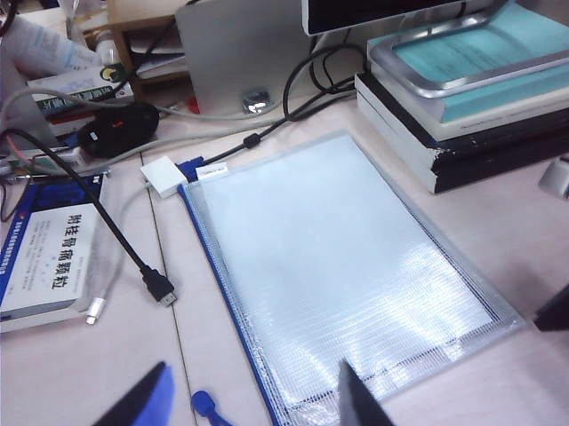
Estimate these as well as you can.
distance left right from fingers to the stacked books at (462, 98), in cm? 19.8 centimeters to the right.
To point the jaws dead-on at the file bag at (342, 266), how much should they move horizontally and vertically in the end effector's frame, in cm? 6.0 centimeters to the right and 17.5 centimeters down.
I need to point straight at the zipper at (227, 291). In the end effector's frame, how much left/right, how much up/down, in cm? 5.9 centimeters to the left and 18.7 centimeters down.
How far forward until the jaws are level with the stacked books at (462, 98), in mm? 401 millimeters.
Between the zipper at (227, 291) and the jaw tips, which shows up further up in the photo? The zipper at (227, 291).
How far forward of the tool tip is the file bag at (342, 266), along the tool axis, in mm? 281 millimeters.
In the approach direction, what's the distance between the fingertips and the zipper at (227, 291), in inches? 10.0 inches.
